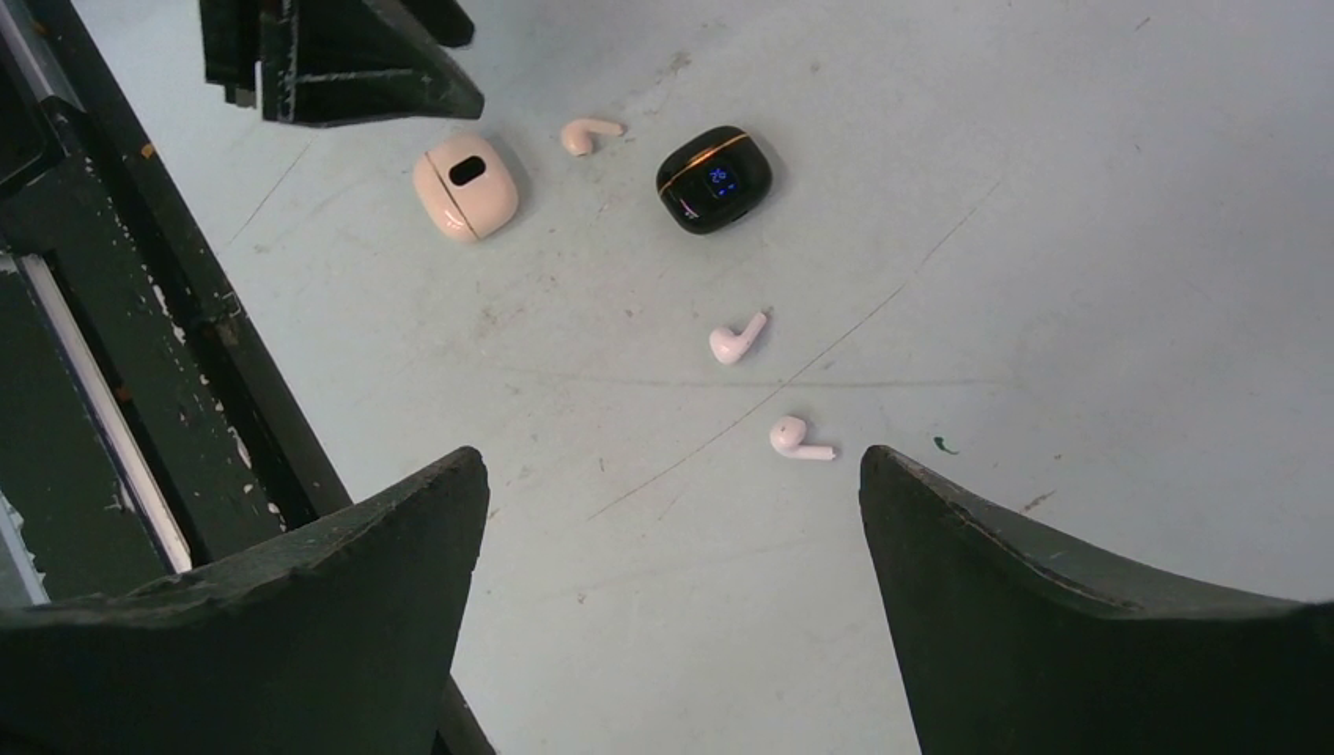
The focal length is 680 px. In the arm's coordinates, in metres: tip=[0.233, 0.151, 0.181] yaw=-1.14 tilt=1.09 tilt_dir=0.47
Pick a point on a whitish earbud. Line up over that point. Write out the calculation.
Whitish earbud: pixel (790, 431)
Going straight down, the gripper lands at: (707, 490)
Offset right in the image ≈ 0.039 m
Offset up in the image ≈ 0.025 m
Image right, in the arm's axes = (cos(yaw), sin(yaw)) = (cos(-1.14), sin(-1.14)) = (0.418, -0.909)
Image up, in the arm's axes = (-sin(yaw), cos(yaw)) = (0.909, 0.418)
Move = offset right × image right + offset up × image up = 0.039 × (0.418, -0.909) + 0.025 × (0.909, 0.418) = (0.039, -0.025) m
Target = tip + move = (0.233, 0.151) + (0.039, -0.025) = (0.272, 0.126) m
Distance to move = √(0.039² + (-0.025)²) = 0.046 m
Lined up already (within 0.02 m)? 0.046 ≥ 0.02, so no
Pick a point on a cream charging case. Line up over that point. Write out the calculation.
Cream charging case: pixel (460, 176)
Going straight down, the gripper lands at: (707, 490)
Offset right in the image ≈ -0.118 m
Offset up in the image ≈ 0.153 m
Image right, in the arm's axes = (cos(yaw), sin(yaw)) = (cos(-1.14), sin(-1.14)) = (0.418, -0.909)
Image up, in the arm's axes = (-sin(yaw), cos(yaw)) = (0.909, 0.418)
Move = offset right × image right + offset up × image up = -0.118 × (0.418, -0.909) + 0.153 × (0.909, 0.418) = (0.090, 0.171) m
Target = tip + move = (0.233, 0.151) + (0.090, 0.171) = (0.323, 0.322) m
Distance to move = √(0.090² + 0.171²) = 0.193 m
Lined up already (within 0.02 m)? 0.193 ≥ 0.02, so no
